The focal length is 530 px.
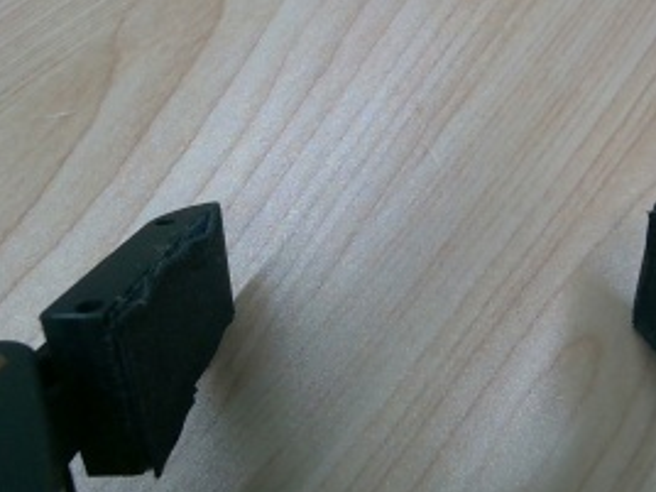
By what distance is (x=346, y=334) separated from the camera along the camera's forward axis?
102 mm

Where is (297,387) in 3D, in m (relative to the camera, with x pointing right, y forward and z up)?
(-0.005, 0.099, -0.026)

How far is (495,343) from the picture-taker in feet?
0.319

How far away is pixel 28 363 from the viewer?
66 millimetres

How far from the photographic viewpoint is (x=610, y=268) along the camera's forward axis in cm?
10.0

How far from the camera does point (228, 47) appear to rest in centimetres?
13.5

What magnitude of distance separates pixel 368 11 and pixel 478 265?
0.242ft

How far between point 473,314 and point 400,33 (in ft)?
0.242

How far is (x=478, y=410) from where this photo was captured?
9.3 cm

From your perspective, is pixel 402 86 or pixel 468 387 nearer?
pixel 468 387

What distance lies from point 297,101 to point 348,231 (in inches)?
1.41

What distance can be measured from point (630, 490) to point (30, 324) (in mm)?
115

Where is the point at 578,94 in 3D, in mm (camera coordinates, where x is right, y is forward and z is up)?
(59, 118, 36)

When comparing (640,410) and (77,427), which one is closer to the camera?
(77,427)

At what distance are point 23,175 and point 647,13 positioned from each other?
154 mm

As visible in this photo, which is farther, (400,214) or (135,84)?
(135,84)

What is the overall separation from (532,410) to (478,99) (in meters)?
0.070

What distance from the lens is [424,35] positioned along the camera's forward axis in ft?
0.427

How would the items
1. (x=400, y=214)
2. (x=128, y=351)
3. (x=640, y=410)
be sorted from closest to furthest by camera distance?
(x=128, y=351)
(x=640, y=410)
(x=400, y=214)

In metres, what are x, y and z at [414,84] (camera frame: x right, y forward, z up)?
(0.021, 0.124, 0.038)

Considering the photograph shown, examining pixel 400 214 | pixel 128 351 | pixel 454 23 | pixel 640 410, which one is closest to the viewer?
pixel 128 351

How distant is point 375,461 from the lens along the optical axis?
9.2 cm

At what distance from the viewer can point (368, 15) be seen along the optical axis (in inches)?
5.30
